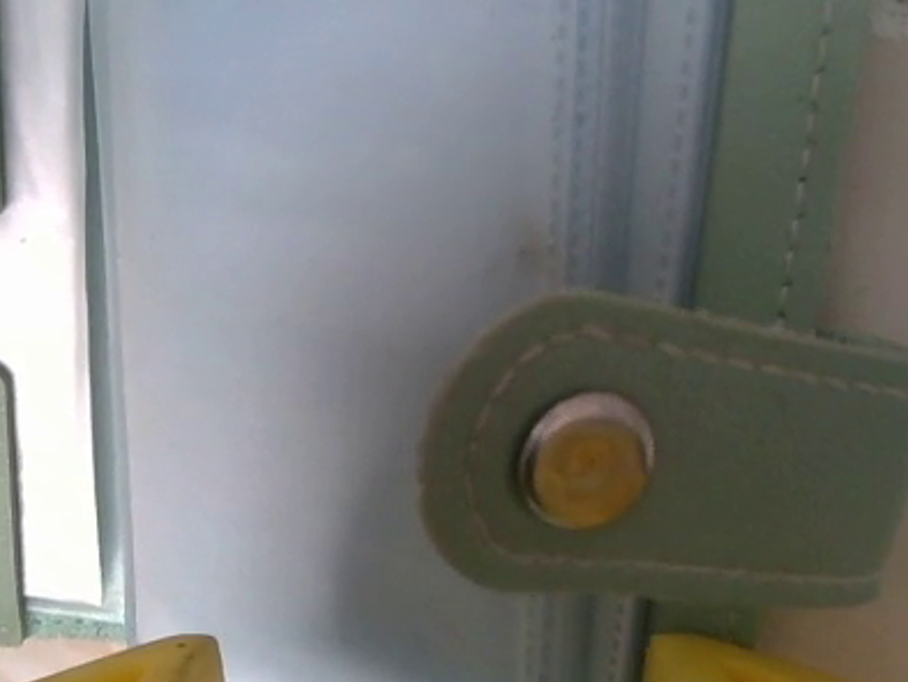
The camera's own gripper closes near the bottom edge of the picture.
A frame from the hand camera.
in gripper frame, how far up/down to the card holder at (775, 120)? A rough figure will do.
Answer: up: 6 cm
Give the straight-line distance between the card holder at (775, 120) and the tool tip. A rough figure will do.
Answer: 6 cm
